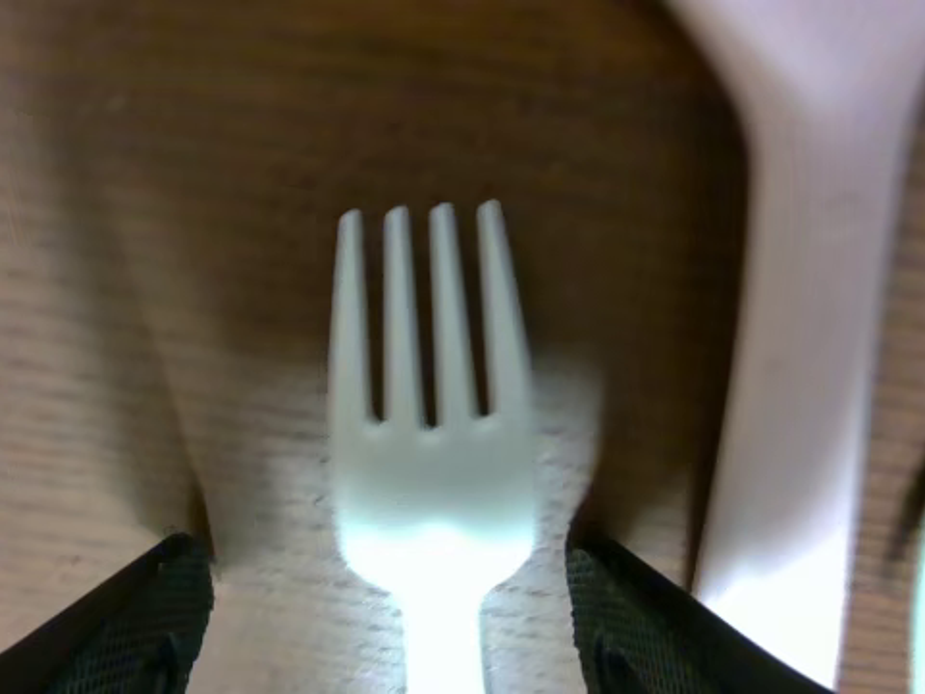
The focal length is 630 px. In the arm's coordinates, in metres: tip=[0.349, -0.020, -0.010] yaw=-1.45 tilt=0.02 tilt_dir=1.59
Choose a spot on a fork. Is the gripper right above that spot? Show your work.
Fork: at (436, 484)
Where the gripper would land: (374, 568)
Offset right in the image ≈ 0.008 m
Offset up in the image ≈ 0.018 m
Image right, in the arm's axes = (cos(yaw), sin(yaw)) = (cos(-1.45), sin(-1.45)) = (0.121, -0.993)
Image up, in the arm's axes = (-sin(yaw), cos(yaw)) = (0.993, 0.121)
Move = offset right * image right + offset up * image up = 0.008 * (0.121, -0.993) + 0.018 * (0.993, 0.121) = (0.019, -0.006) m
Target = tip + move = (0.349, -0.020) + (0.019, -0.006) = (0.368, -0.026) m
Distance to move = sqrt(0.019^2 + (-0.006)^2) = 0.01992 m
Lined up (within 0.02 m)? 0.01992 < 0.02, so yes
